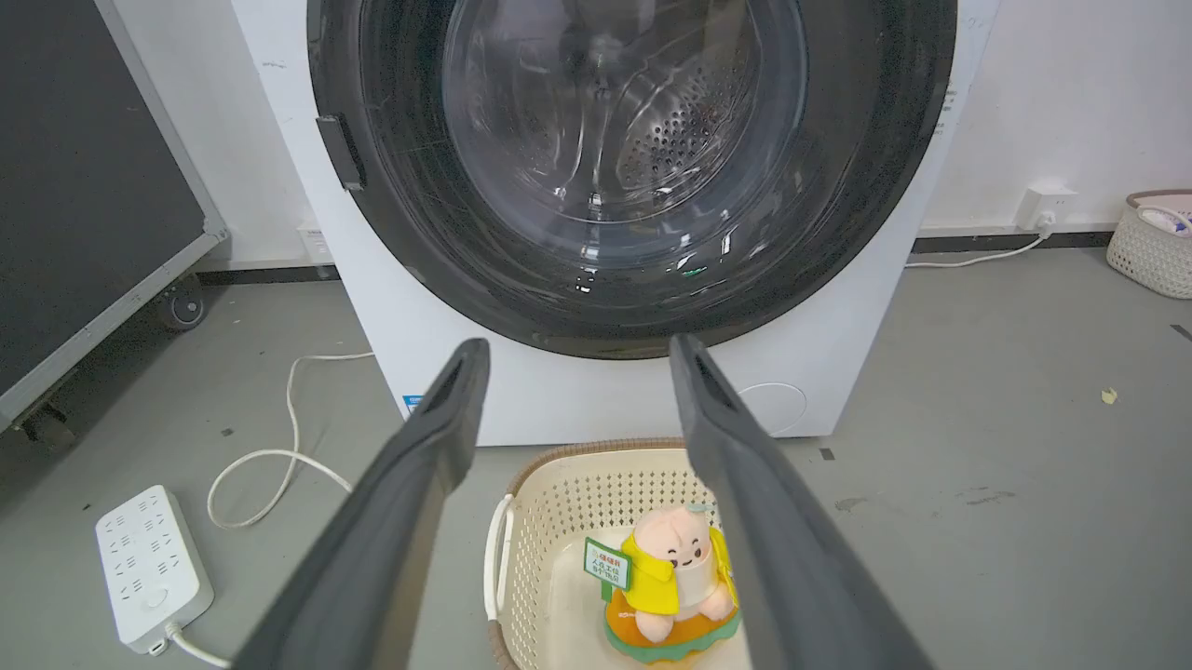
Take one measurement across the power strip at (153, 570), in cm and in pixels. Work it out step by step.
Physical size ≈ 10.9 cm
Opposite edges: (108, 589), (196, 554)
Size in pixels = √((196 - 108)² + (589 - 554)²) = 95 px
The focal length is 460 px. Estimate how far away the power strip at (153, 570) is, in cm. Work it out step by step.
Distance = focal length · physical size / size in pixels = 460 · 10.9 / 95 = 52.8 cm
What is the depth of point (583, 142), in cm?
44.3
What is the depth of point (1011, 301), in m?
0.896
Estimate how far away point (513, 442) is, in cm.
65.8
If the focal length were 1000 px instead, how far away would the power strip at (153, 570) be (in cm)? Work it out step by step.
Distance = focal length · physical size / size in pixels = 1000 · 10.9 / 95 = 114.7 cm
